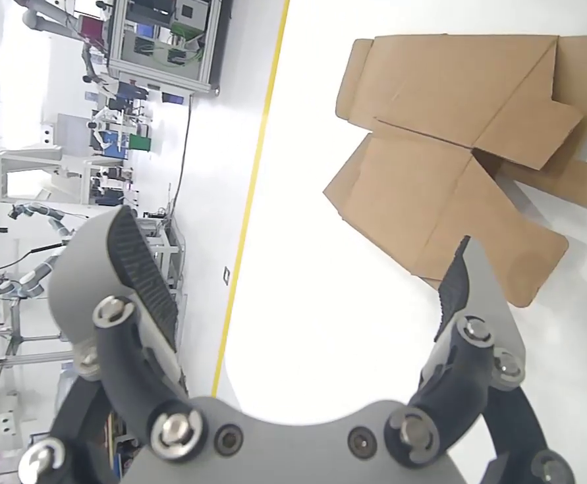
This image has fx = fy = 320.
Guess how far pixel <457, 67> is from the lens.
About 0.6 ft.
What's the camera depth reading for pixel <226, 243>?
About 8.4 ft.
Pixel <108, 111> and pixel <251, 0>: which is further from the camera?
Pixel <108, 111>.
